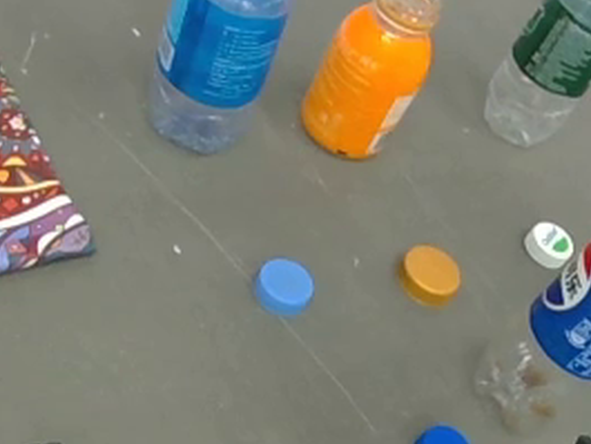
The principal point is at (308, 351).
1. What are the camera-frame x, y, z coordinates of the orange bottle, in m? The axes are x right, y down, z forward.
0.040, -0.171, 0.530
